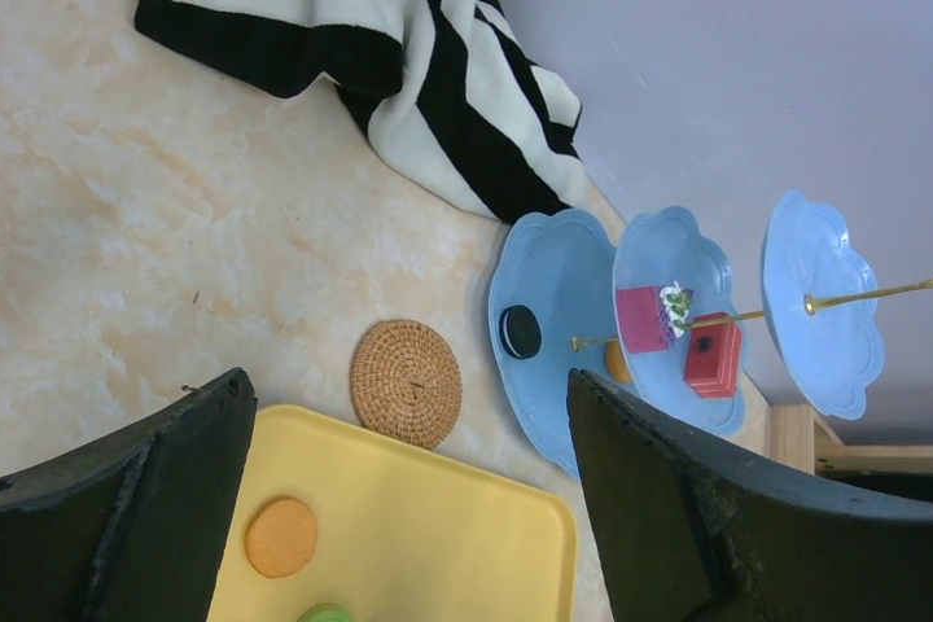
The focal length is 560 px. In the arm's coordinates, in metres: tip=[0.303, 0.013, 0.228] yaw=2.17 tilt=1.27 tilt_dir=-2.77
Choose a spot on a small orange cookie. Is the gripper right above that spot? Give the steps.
Small orange cookie: at (280, 537)
Spot straight below the gripper: (183, 440)
Offset right in the image ≈ 0.057 m
Offset up in the image ≈ -0.051 m
Image right, in the arm's axes = (cos(yaw), sin(yaw)) = (cos(2.17), sin(2.17)) = (-0.564, 0.826)
Image up, in the arm's axes = (-sin(yaw), cos(yaw)) = (-0.826, -0.564)
Move = offset right · image right + offset up · image up = 0.057 · (-0.564, 0.826) + (-0.051) · (-0.826, -0.564) = (0.010, 0.076) m
Target = tip + move = (0.303, 0.013) + (0.010, 0.076) = (0.313, 0.089) m
Length of the move = √(0.010² + 0.076²) = 0.077 m
Lined up (within 0.02 m)? 0.077 ≥ 0.02, so no
